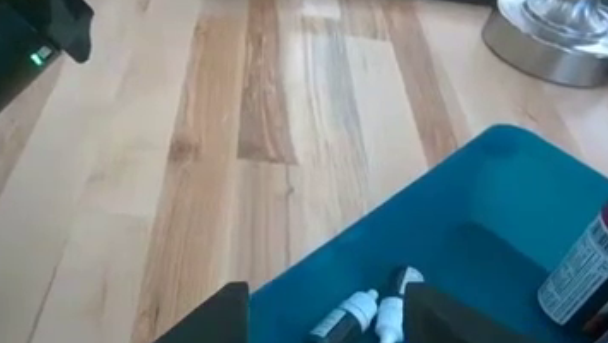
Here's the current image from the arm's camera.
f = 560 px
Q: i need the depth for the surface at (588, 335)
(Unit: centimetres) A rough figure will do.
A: 29 centimetres.
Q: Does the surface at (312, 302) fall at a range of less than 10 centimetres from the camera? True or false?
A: False.
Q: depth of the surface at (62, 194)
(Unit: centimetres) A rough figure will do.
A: 31 centimetres.
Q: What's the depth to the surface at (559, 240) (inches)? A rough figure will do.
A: 13 inches.
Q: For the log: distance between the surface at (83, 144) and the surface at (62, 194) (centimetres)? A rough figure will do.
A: 4 centimetres.
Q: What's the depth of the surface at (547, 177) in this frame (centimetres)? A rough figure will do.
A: 32 centimetres.
